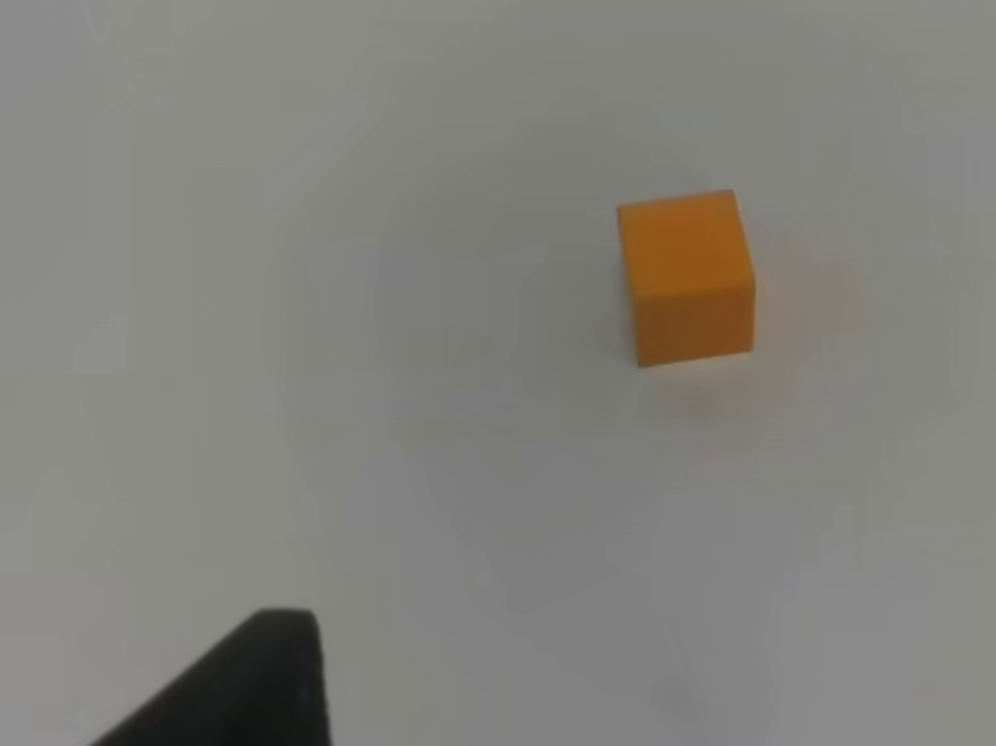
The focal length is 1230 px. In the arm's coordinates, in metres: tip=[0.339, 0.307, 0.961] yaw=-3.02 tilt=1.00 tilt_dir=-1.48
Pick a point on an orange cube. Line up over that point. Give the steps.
Orange cube: at (689, 276)
Where the gripper would land: below the image
Gap right in the image ≈ 0.014 m
Gap up in the image ≈ 0.184 m
Image right, in the arm's axes = (cos(yaw), sin(yaw)) = (cos(-3.02), sin(-3.02)) = (-0.993, -0.121)
Image up, in the arm's axes = (-sin(yaw), cos(yaw)) = (0.121, -0.993)
Move = gap right × image right + gap up × image up = 0.014 × (-0.993, -0.121) + 0.184 × (0.121, -0.993) = (0.008, -0.184) m
Target = tip + move = (0.339, 0.307) + (0.008, -0.184) = (0.347, 0.123) m
Distance to move = √(0.008² + (-0.184)²) = 0.184 m
Already lined up (within 0.02 m)? 0.184 ≥ 0.02, so no
